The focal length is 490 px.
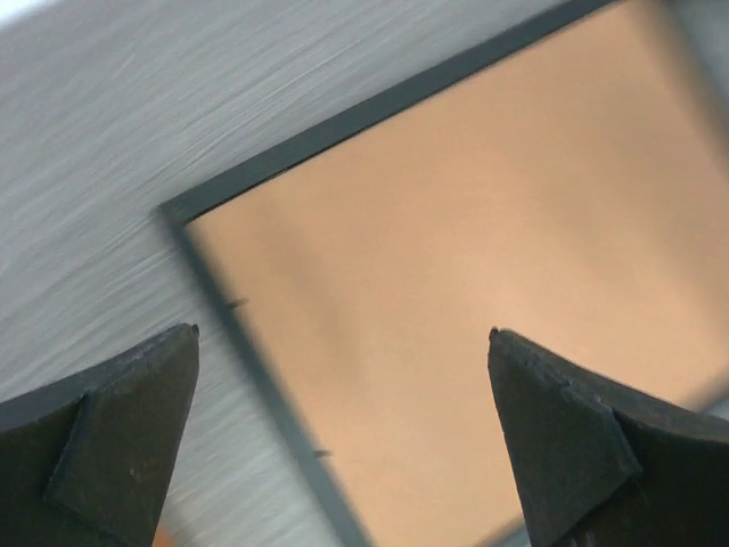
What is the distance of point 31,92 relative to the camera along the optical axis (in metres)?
0.357

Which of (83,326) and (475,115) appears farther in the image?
(475,115)

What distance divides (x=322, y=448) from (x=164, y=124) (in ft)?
0.883

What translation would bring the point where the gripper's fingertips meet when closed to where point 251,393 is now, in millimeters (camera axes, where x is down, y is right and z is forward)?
(70, -77, 210)

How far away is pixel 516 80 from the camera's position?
1.324 ft

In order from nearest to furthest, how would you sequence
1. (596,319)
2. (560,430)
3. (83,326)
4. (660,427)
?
1. (660,427)
2. (560,430)
3. (83,326)
4. (596,319)

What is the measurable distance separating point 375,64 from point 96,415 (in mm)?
373

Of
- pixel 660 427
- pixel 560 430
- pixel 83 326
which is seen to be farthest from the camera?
pixel 83 326

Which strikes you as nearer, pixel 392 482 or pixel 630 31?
pixel 392 482

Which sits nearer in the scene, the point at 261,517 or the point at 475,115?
the point at 261,517

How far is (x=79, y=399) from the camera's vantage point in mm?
85

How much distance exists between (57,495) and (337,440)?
29.4 centimetres

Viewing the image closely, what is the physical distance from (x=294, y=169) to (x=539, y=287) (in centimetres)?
20.9

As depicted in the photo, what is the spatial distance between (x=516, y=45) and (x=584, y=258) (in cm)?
18.5

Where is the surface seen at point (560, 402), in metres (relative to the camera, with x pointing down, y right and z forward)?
(0.026, 0.039, 0.098)

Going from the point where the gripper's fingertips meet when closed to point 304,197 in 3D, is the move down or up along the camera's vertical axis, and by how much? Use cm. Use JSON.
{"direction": "up", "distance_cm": 7.5}

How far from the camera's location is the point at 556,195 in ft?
1.298

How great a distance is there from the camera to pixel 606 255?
15.71 inches

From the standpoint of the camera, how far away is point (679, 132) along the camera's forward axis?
1.393 feet

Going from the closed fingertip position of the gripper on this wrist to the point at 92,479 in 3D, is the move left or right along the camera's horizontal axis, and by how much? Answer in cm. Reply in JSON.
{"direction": "left", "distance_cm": 4.2}

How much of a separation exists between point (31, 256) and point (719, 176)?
55.6 centimetres

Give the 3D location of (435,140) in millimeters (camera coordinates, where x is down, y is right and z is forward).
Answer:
(-103, 55, 386)

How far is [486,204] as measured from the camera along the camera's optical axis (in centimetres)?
38.5

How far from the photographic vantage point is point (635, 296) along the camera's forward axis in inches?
15.77

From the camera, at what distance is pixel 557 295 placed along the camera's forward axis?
15.27 inches

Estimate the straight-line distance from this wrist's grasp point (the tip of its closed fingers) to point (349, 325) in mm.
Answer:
210

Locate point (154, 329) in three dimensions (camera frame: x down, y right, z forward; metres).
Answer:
(0.041, -0.153, 0.353)
